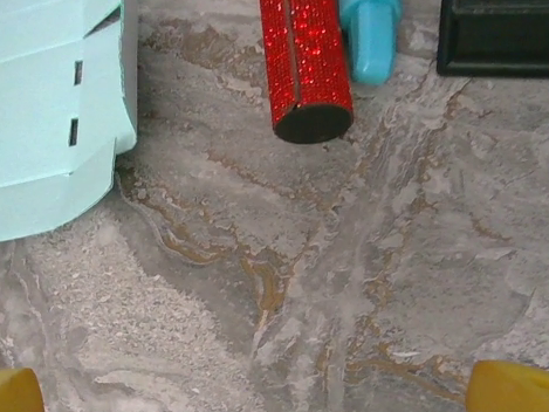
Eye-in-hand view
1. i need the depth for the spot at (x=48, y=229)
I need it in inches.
9.2 in
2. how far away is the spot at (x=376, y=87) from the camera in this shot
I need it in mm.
243 mm
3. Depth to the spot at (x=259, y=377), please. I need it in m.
0.202 m
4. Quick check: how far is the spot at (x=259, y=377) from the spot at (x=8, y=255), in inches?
6.3 in
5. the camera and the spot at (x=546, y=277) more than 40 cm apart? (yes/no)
No
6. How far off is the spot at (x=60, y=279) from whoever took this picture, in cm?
23.8 cm
